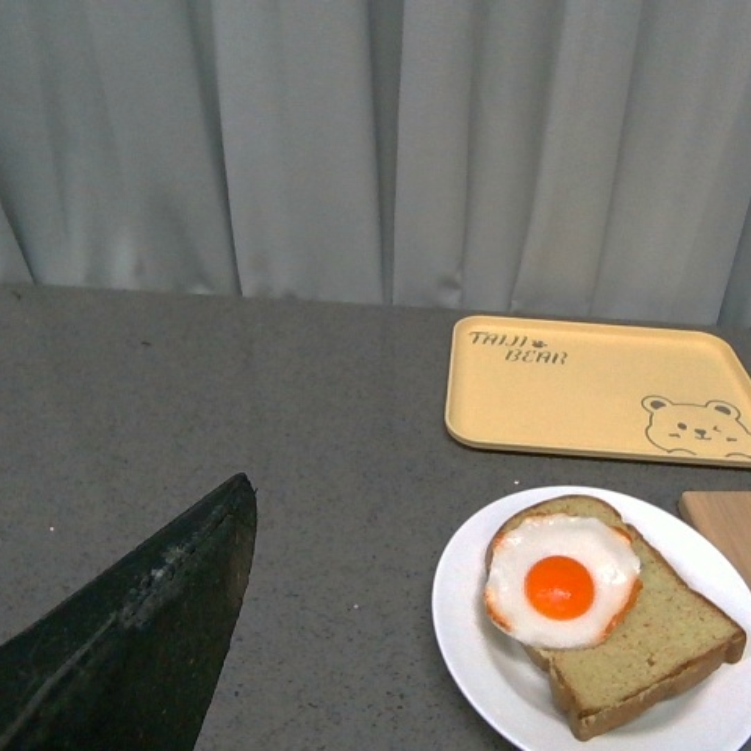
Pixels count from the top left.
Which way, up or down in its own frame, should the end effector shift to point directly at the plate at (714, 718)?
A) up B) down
B)
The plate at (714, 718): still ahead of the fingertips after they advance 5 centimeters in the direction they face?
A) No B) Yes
B)
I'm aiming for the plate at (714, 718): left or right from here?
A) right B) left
A)
